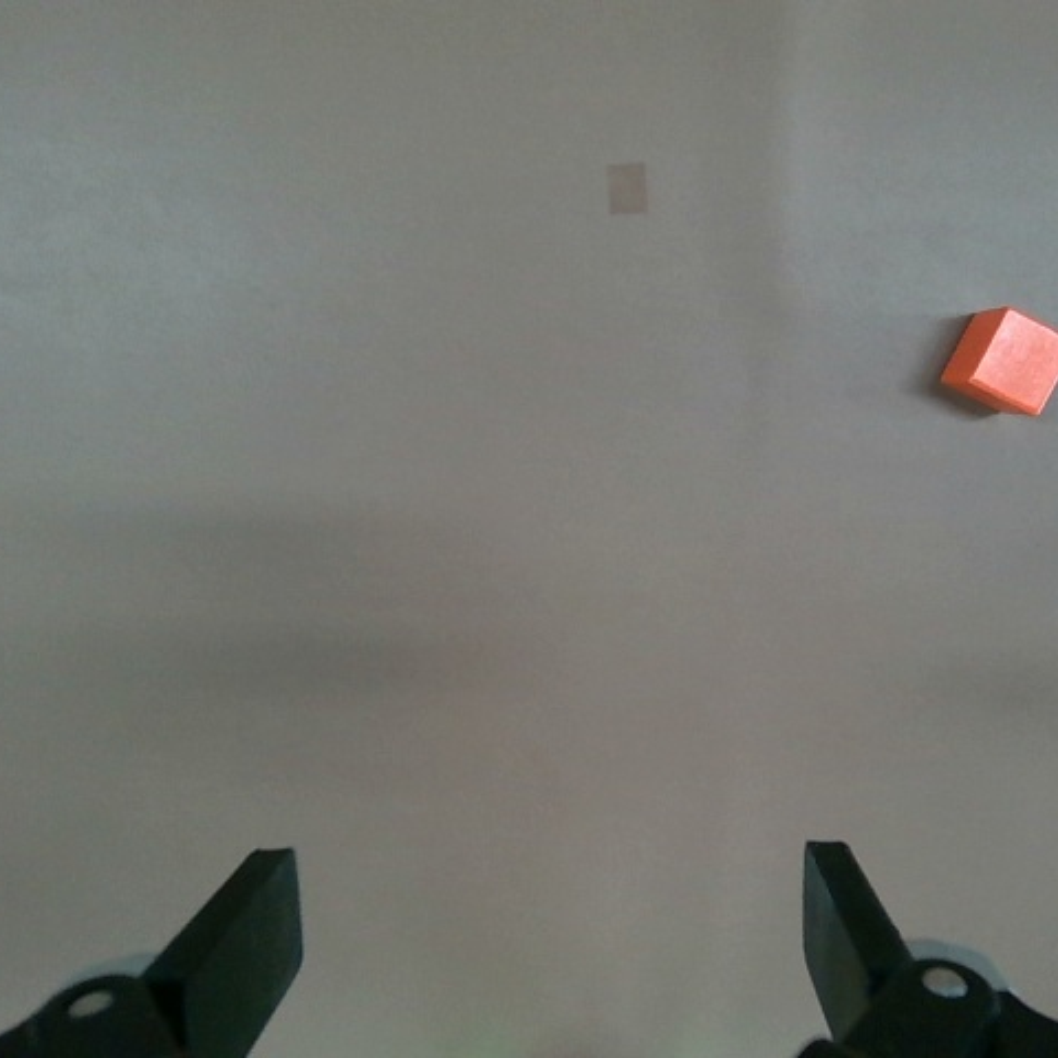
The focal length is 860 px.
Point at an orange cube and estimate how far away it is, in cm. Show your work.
Location: (1008, 362)
Edges: (963, 338), (1054, 383)
Span in pixels = sqrt((1054 - 963)^2 + (383 - 338)^2) = 102 px
Actual span ≈ 5.9 cm
Distance = focal length * actual span / span in pixels = 860 * 5.9 / 102 = 49.7 cm
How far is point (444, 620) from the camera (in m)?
0.578
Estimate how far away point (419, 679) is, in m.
0.586
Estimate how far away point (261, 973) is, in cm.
13.4
